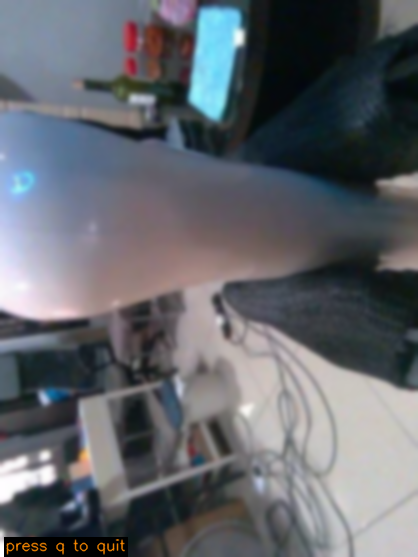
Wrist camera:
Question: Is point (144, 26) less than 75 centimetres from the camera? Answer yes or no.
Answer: no

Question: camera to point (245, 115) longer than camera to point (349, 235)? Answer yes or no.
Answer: yes

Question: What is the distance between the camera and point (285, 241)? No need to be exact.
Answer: 6 centimetres.

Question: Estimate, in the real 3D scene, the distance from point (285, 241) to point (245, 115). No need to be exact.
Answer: It's about 86 centimetres.

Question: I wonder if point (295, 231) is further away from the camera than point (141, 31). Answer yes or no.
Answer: no

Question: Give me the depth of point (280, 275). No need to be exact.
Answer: I'd say 7 centimetres.

